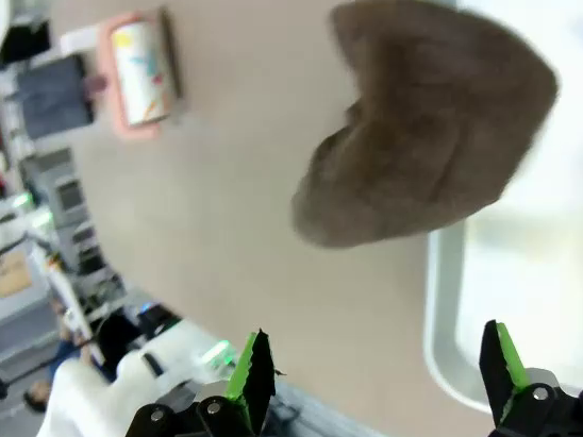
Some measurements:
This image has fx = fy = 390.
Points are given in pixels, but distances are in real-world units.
The direct distance between the point at column 311, row 348 and the point at column 213, row 235 works out to 6.6 inches.
The estimated depth of the point at column 213, row 235 from the camera is 17.4 inches.
Seen from the camera, the point at column 110, row 273 lies at a depth of 84.1 inches.
The distance separating the point at column 110, row 273 and the point at column 14, row 183 is roughly 31.0 inches.
The segment joining the point at column 494, row 225 and the point at column 388, row 356 has a length of 6.3 inches.
Ranking the point at column 14, row 183 and the point at column 311, row 348 by depth, the farther comes out as the point at column 14, row 183.
From the viewpoint of this photo, the point at column 388, row 356 is 12.6 inches away.
